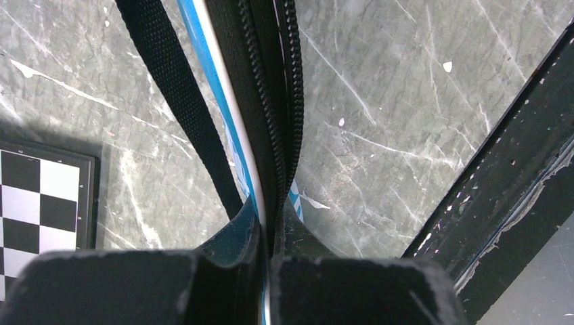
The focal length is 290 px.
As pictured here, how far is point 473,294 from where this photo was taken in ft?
1.087

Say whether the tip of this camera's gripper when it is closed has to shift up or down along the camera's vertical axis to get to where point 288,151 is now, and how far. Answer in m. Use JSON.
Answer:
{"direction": "up", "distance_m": 0.022}

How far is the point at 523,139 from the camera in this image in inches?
11.08

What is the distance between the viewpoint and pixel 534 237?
1.014 ft

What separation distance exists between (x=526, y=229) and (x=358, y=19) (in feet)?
0.915

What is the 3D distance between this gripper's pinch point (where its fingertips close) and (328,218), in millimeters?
173

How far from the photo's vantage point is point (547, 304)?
33.6 centimetres

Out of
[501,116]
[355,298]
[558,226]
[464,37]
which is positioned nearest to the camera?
[355,298]

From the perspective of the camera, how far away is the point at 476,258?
1.043 ft

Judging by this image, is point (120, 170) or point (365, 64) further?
point (120, 170)

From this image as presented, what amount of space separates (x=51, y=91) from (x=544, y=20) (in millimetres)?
449

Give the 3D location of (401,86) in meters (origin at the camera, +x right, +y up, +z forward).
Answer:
(0.107, 0.072, 0.268)

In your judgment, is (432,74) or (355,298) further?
(432,74)

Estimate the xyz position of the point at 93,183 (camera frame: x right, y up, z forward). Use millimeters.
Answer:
(-188, -18, 282)

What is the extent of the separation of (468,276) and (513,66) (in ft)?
0.732

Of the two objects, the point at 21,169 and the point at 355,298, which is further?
the point at 21,169

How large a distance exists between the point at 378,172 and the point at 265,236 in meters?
0.225

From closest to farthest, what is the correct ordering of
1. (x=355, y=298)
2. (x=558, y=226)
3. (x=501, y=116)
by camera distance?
(x=355, y=298) → (x=501, y=116) → (x=558, y=226)

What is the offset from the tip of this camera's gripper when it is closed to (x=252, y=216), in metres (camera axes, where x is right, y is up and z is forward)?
(-0.007, -0.002, -0.040)

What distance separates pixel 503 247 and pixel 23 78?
51.1 centimetres

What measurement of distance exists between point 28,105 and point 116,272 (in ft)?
1.115

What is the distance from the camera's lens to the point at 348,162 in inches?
11.46

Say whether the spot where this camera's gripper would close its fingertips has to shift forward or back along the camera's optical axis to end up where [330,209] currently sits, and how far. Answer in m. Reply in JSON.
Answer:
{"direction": "forward", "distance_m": 0.157}

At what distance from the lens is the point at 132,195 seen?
30.4 cm

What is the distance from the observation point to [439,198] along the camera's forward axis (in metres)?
0.302

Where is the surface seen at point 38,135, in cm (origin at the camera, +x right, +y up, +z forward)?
(-24.4, 2.9, 28.5)

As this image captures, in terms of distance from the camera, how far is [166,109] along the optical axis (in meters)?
0.277
